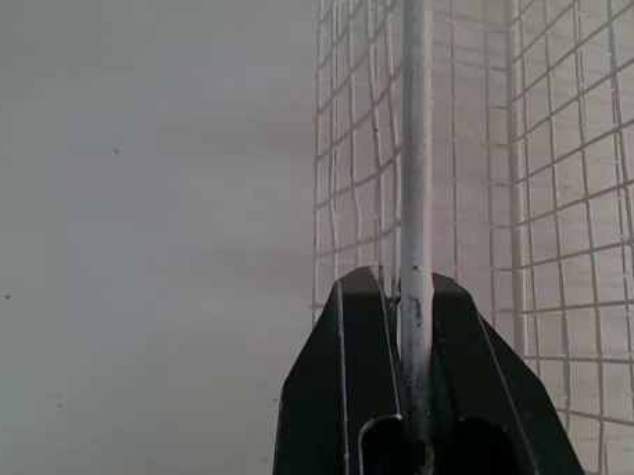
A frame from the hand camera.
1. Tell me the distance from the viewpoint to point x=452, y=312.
7.4cm
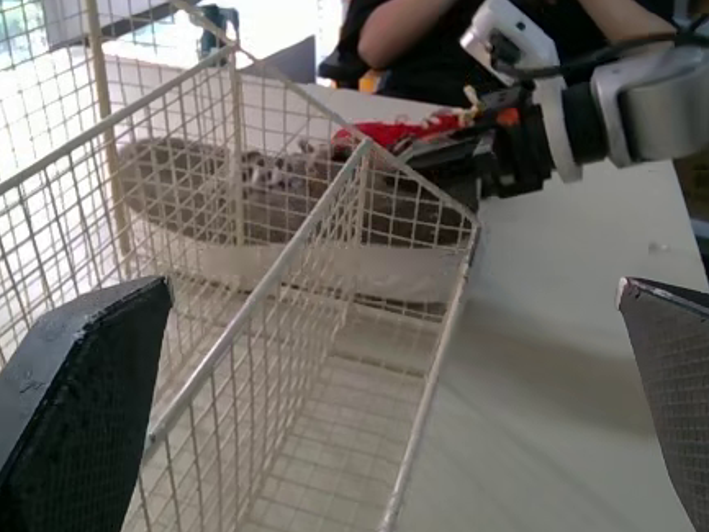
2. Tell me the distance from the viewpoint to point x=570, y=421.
38.0cm
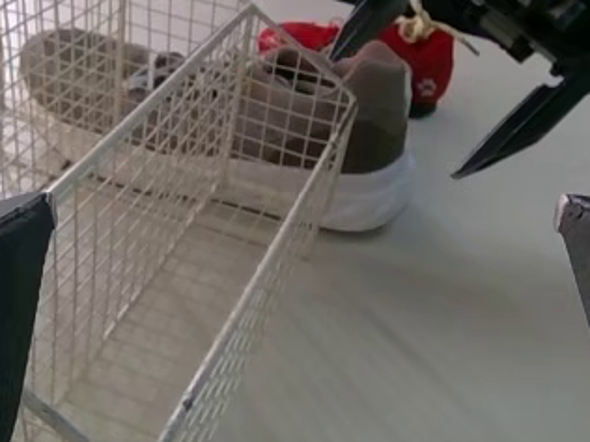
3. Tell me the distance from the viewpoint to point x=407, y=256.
46.5cm
